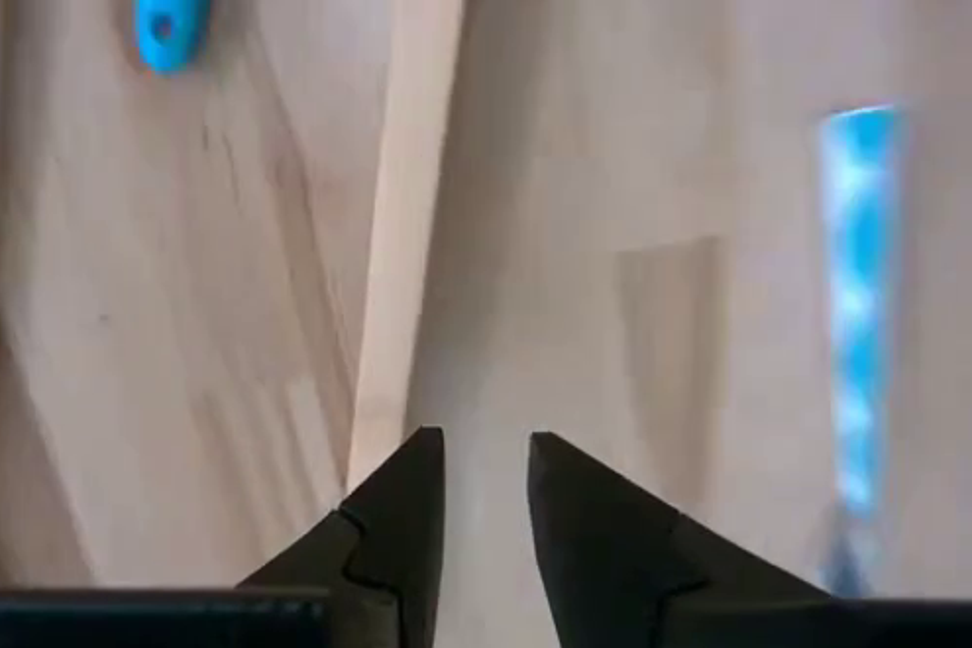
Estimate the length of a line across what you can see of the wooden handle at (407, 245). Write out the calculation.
Real size ≈ 1.6 cm
Opposite edges: (372, 241), (429, 248)
Apparent size = √((429 - 372)² + (248 - 241)²) = 57 px
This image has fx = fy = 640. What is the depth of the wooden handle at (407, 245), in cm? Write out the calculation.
Distance = focal length · real size / apparent size = 640 · 1.6 / 57 = 18.0 cm
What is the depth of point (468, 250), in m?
0.185
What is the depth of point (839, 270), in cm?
17.9
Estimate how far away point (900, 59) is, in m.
0.172
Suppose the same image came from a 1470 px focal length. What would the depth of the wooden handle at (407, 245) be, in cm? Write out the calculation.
Distance = focal length · real size / apparent size = 1470 · 1.6 / 57 = 41.3 cm
